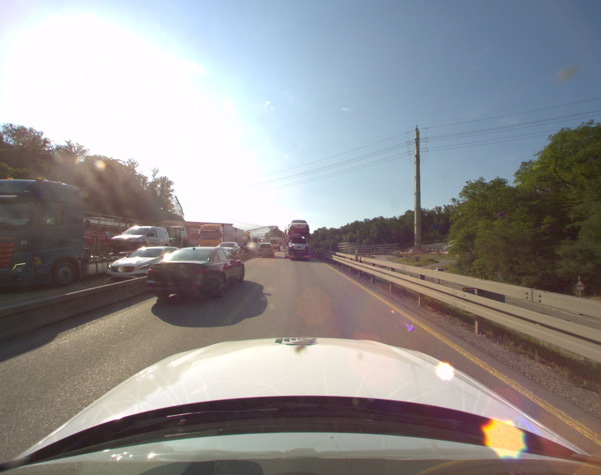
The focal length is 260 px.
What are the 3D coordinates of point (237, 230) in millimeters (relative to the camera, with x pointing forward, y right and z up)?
(41019, -10338, 1065)

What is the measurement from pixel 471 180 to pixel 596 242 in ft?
139

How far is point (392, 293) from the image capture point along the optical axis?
7.85 meters

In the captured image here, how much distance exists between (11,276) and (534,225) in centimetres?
6953

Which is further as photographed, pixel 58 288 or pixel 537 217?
pixel 537 217

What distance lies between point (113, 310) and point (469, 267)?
68.0 m

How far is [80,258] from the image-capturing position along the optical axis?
10.1 metres

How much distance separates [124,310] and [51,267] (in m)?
5.43

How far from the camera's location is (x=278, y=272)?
1359cm

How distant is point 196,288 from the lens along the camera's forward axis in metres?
5.51

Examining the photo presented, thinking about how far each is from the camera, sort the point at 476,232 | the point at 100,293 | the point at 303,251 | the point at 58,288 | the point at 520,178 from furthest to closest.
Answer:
the point at 520,178 → the point at 476,232 → the point at 303,251 → the point at 58,288 → the point at 100,293

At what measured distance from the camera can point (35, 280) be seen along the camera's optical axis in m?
8.00

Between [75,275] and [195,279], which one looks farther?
[75,275]

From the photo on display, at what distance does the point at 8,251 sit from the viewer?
7.75 m

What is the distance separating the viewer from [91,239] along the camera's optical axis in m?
11.3

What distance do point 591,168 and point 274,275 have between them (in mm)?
57252

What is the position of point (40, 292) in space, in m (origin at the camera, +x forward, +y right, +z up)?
(7.86, -8.30, -1.75)

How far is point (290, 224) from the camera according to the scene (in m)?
25.7

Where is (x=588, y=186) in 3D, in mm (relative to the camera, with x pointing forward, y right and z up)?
(39993, 43321, 7566)

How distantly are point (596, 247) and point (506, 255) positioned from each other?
8791mm

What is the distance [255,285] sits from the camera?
921cm

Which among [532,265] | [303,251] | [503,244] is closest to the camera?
[303,251]

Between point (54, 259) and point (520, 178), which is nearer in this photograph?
point (54, 259)
